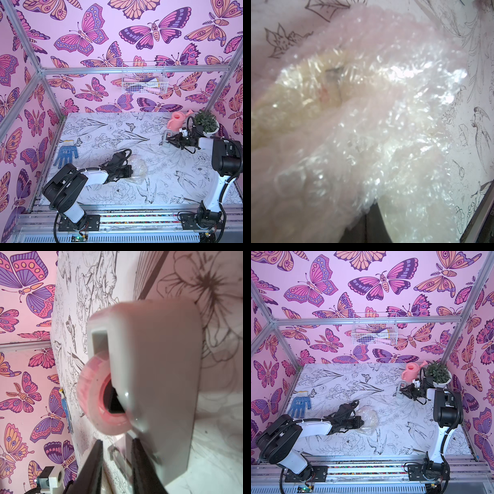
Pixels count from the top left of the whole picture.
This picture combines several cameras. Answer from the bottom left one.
* **planar gripper move to the tape dispenser at pixel (157, 366):** Right: 1.8 cm and up: 6.1 cm
* **depth at the tape dispenser at pixel (157, 366):** 6.4 cm
